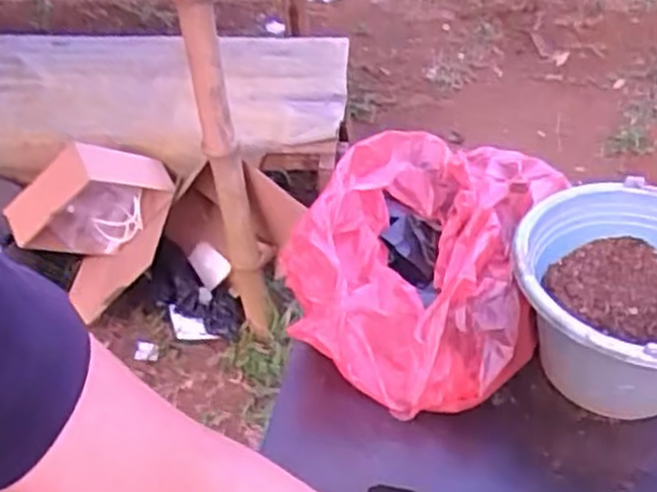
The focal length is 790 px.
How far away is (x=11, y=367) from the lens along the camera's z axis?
0.26m

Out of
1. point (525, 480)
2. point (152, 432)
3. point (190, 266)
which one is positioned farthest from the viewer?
point (190, 266)

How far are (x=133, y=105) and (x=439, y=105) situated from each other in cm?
113.3

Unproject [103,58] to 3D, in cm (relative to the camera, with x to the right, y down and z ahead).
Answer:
(-56.4, -46.9, 200.1)

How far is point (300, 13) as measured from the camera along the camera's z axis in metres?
2.29

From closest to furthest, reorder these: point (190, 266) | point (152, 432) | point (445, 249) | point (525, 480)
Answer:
point (152, 432) → point (525, 480) → point (445, 249) → point (190, 266)

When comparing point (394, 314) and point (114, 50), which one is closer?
point (394, 314)

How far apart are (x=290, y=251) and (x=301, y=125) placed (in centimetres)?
99.0

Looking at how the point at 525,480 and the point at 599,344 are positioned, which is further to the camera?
the point at 525,480

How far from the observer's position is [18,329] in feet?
0.90

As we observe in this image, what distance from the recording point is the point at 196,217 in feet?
5.99

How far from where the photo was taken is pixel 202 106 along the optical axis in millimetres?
1372

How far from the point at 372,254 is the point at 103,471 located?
678 millimetres

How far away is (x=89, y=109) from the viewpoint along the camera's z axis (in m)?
1.93

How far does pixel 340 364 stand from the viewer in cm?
81.0

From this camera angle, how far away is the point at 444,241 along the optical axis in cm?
95.5

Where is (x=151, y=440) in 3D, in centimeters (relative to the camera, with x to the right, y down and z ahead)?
(-6.6, 7.3, 29.9)

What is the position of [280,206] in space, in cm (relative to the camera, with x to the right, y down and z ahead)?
(-9.9, -8.2, 162.6)

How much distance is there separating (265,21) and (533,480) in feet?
7.80

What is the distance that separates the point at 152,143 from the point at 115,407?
1586mm

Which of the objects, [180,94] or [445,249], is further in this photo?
[180,94]

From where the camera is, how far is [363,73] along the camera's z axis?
2.68m

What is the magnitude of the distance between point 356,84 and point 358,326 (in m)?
1.91
